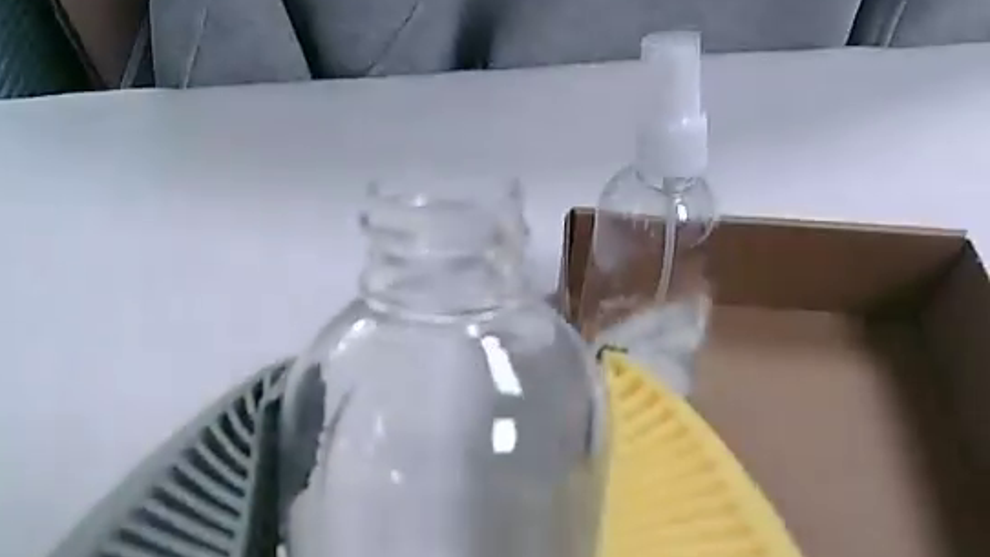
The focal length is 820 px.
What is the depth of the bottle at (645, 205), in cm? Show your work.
Physical size ≈ 3.9 cm
Endpoints: (600, 198), (715, 218)
Size in the image = √((715 - 600)² + (218 - 198)²) = 117 px
Distance from the camera = focal length × physical size / size in the image = 820 × 3.9 / 117 = 27.3 cm
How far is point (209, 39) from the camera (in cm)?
48.9
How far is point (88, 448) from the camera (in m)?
0.334
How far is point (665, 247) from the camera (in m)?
0.279
